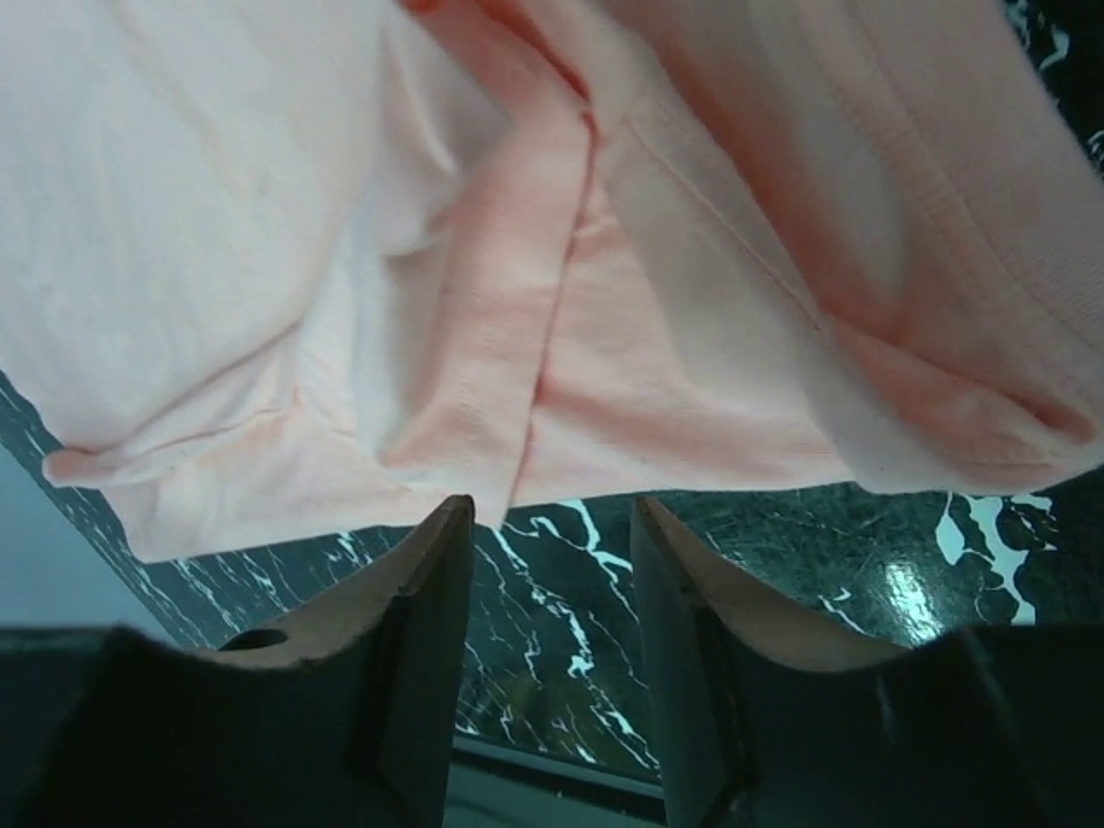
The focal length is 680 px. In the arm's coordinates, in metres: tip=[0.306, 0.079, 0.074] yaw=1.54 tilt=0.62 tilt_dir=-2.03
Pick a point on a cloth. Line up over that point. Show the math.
Cloth: at (796, 176)
Spot straight below the gripper: (672, 378)
Offset right in the picture ≈ 0.024 m
Offset up in the picture ≈ 0.061 m
Picture right, in the arm's axes = (cos(yaw), sin(yaw)) = (cos(1.54), sin(1.54)) = (0.031, 1.000)
Picture up, in the arm's axes = (-sin(yaw), cos(yaw)) = (-1.000, 0.031)
Move = offset right × picture right + offset up × picture up = 0.024 × (0.031, 1.000) + 0.061 × (-1.000, 0.031) = (-0.060, 0.026) m
Goal = tip + move = (0.306, 0.079) + (-0.060, 0.026) = (0.246, 0.105) m
Length of the move = √((-0.060)² + 0.026²) = 0.065 m
Already lined up (within 0.02 m)? 0.065 ≥ 0.02, so no
